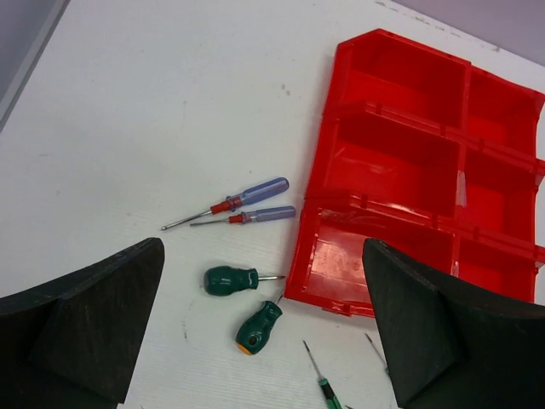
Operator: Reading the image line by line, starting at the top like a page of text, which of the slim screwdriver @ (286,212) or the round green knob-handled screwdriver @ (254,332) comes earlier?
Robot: the slim screwdriver
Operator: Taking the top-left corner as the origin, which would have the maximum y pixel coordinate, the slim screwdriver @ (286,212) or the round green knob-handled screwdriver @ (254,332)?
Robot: the round green knob-handled screwdriver
